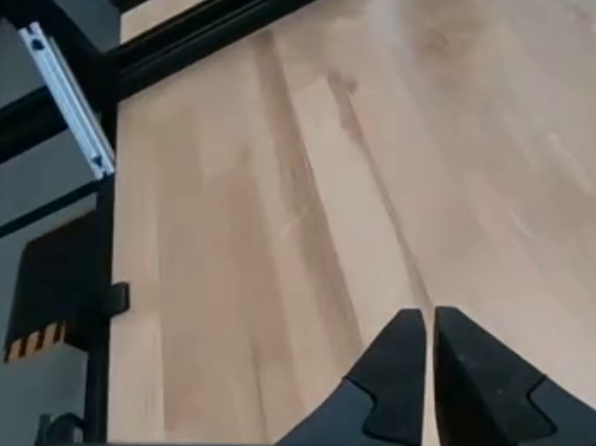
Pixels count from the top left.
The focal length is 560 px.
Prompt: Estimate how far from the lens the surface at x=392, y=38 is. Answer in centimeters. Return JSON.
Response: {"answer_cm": 48.4}

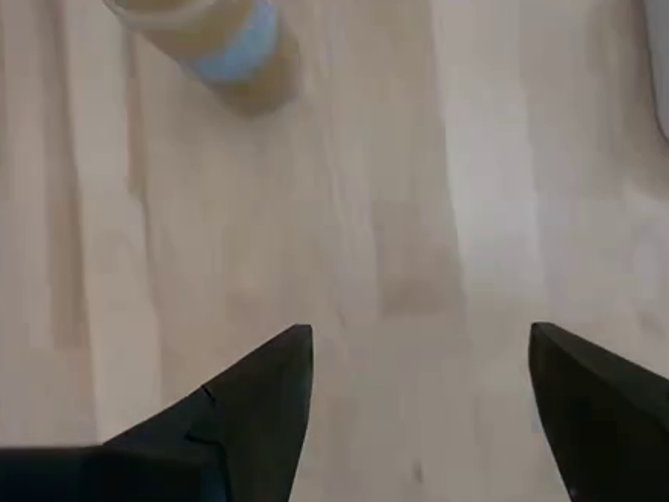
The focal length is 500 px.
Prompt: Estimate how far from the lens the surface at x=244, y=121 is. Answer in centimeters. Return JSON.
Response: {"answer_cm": 30.9}

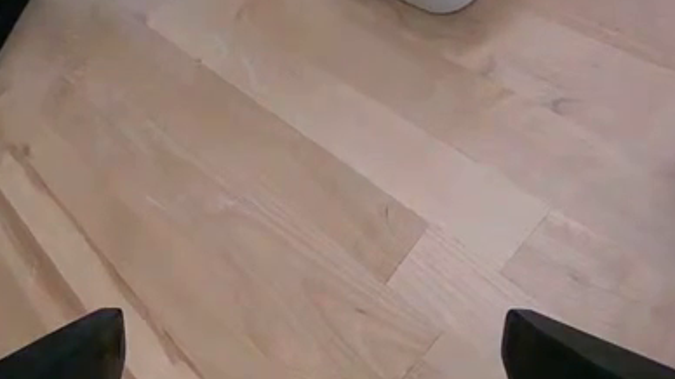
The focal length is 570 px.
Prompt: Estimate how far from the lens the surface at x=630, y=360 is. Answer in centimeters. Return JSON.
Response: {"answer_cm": 8.5}

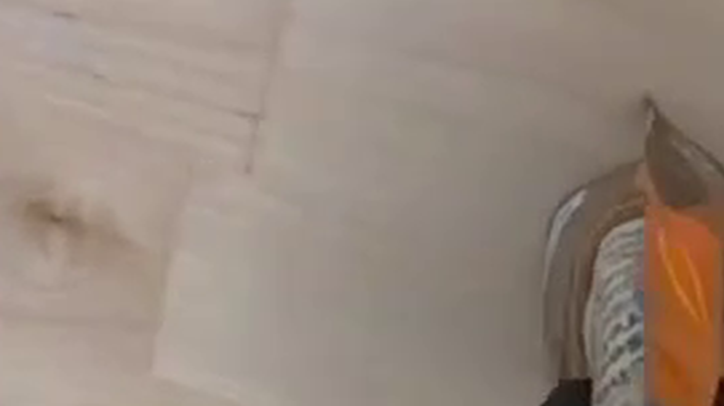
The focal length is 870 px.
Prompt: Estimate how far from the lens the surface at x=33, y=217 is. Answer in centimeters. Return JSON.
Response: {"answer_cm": 16.8}

